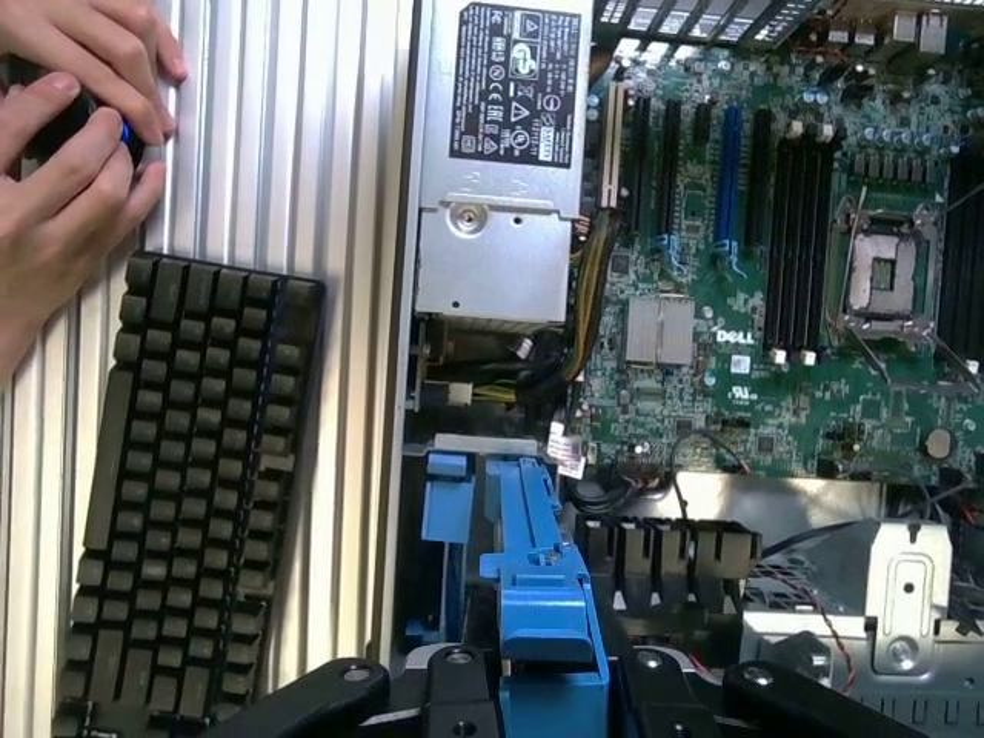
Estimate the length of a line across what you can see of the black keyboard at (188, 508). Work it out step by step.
Physical size ≈ 12.1 cm
Opposite edges: (92, 492), (283, 525)
Size in the image = sqrt((283 - 92)^2 + (525 - 492)^2) = 194 px
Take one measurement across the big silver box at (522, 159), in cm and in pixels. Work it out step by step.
Physical size ≈ 6.5 cm
Opposite edges: (425, 154), (581, 163)
Size in the image = sqrt((581 - 425)^2 + (163 - 154)^2) = 156 px
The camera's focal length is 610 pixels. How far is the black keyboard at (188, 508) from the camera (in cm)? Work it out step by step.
Depth = focal length * physical size / size in the image = 610 * 12.1 / 194 = 38.0 cm
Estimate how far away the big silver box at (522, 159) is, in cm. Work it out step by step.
Depth = focal length * physical size / size in the image = 610 * 6.5 / 156 = 25.4 cm
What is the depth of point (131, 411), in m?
0.381
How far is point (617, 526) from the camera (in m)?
0.340
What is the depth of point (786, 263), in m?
0.410
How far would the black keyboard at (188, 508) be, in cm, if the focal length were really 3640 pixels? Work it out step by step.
Depth = focal length * physical size / size in the image = 3640 * 12.1 / 194 = 227.0 cm
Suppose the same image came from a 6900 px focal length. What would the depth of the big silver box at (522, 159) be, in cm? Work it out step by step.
Depth = focal length * physical size / size in the image = 6900 * 6.5 / 156 = 287.5 cm
